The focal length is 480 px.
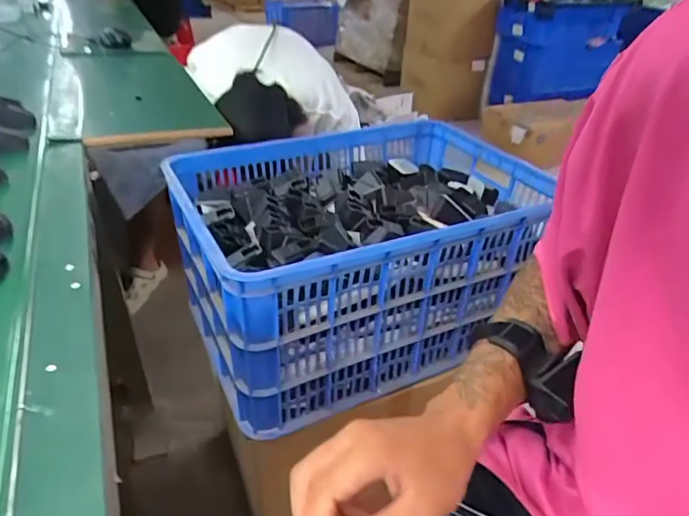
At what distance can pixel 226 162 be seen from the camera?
0.865 meters

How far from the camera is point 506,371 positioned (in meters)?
0.378

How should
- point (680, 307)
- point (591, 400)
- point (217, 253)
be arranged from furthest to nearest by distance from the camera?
point (217, 253) → point (591, 400) → point (680, 307)

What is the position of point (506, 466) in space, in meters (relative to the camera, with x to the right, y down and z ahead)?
(0.144, 0.186, 0.430)

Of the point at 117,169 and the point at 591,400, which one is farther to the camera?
the point at 117,169

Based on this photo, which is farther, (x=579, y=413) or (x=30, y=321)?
(x=30, y=321)

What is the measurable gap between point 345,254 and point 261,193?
0.875 feet

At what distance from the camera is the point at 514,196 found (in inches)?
34.16

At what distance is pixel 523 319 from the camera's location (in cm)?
42.1

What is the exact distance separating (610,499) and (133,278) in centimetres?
142.2

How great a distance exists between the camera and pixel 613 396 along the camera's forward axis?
32.2 centimetres

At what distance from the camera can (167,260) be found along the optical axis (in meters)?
1.799

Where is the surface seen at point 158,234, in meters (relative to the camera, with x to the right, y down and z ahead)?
(-0.652, -0.083, 1.697)

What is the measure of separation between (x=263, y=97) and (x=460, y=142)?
0.424 metres

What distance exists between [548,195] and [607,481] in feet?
1.889

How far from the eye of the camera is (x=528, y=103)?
8.580ft

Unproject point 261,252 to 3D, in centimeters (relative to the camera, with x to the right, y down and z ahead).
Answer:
(-11.6, -0.8, 67.4)

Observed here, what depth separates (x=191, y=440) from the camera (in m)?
1.154

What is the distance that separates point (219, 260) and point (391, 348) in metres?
0.310

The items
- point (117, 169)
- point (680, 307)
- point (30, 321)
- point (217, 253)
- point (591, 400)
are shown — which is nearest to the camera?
point (680, 307)

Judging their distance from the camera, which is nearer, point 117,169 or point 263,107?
point 117,169

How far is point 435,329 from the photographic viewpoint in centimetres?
78.2

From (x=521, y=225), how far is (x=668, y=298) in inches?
18.02
